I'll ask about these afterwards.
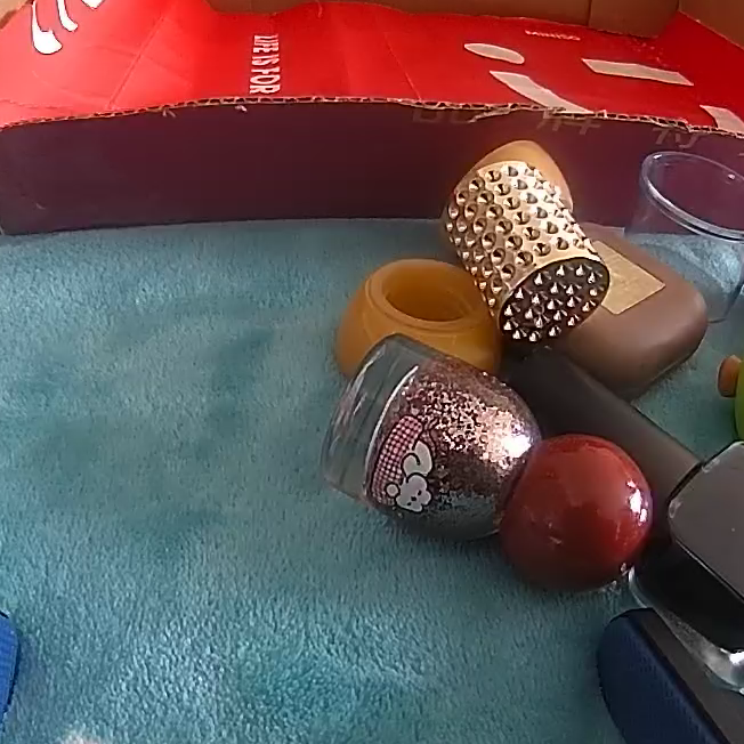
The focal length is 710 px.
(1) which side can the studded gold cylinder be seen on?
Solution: right
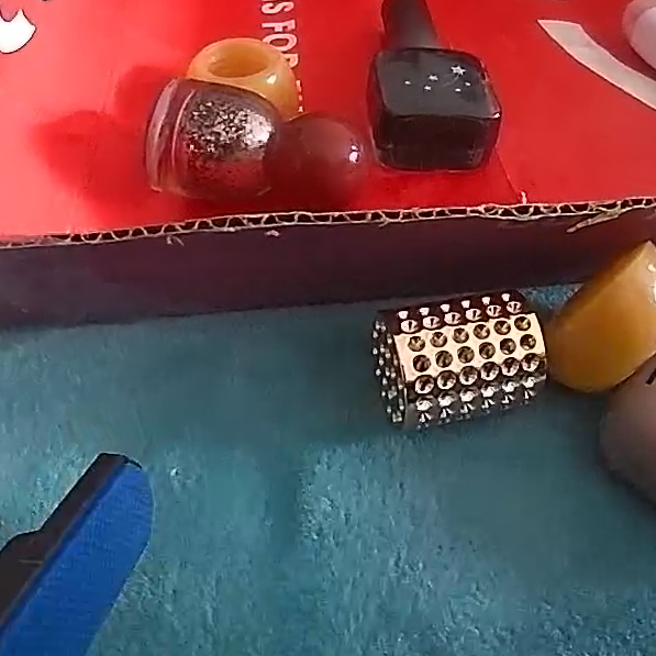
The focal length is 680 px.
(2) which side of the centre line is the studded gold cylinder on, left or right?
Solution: right
